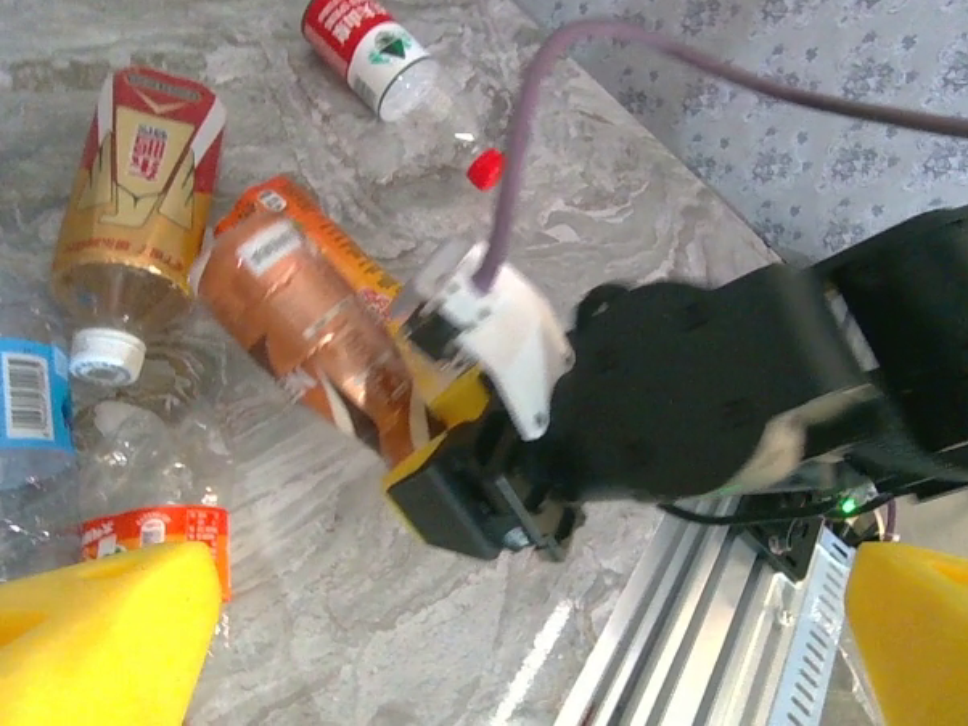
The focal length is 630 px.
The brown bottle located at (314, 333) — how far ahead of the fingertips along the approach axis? Something like 0.180 meters.
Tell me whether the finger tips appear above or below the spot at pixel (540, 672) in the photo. The finger tips appear above the spot at pixel (540, 672) in the photo.
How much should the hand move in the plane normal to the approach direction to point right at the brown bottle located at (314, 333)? The gripper should go 0.094 meters left and 0.044 meters down.
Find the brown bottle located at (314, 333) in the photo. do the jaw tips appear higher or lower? In the photo, the jaw tips appear lower than the brown bottle located at (314, 333).
